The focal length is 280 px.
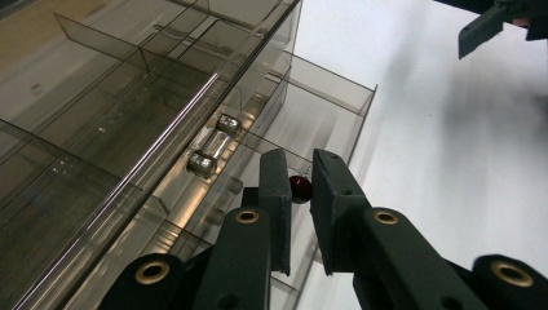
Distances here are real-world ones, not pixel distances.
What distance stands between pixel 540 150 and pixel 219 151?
322 millimetres

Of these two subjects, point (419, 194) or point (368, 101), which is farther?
point (419, 194)

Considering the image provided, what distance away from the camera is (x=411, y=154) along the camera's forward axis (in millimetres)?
256

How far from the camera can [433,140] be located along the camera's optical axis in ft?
0.877

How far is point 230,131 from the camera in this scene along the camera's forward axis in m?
0.140

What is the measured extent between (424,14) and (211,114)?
38.1 centimetres

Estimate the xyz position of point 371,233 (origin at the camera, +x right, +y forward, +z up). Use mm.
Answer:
(23, 67, -19)

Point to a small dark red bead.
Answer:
(299,189)

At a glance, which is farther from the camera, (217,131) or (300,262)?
(300,262)

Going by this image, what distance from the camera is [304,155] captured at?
24.5 cm

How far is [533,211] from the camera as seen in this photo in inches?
9.40

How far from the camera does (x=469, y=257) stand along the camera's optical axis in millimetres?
212

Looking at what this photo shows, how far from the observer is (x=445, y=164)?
0.834 ft

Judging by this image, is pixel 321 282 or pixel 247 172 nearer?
pixel 321 282

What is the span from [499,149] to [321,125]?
177 mm

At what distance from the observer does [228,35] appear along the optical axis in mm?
207

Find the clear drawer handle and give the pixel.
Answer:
[212, 146]

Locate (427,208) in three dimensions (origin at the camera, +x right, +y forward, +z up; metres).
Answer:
(0.126, 0.230, -0.044)
